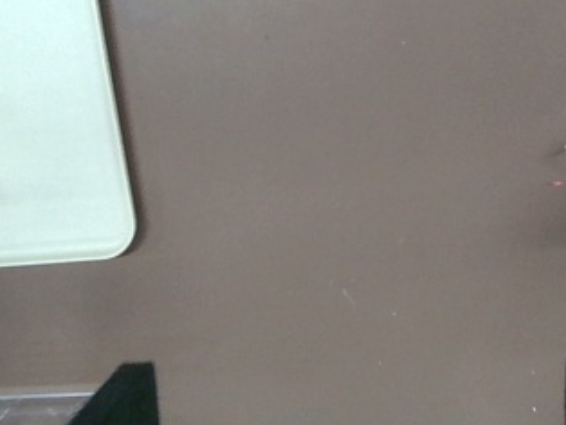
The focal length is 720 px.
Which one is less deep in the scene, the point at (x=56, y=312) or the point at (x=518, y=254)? point at (x=518, y=254)
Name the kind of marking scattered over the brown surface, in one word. Specks
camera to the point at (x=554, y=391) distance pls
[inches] 24.9
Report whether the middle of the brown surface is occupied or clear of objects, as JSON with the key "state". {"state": "clear"}
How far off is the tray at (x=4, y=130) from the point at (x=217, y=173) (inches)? 7.4
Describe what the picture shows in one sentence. A pale, round-cornered tray-like object sits at the upper left of a mostly bare brown surface, with a dark gripper tip and part of a clear item at the bottom left.
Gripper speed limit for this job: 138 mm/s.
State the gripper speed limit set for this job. 138 mm/s
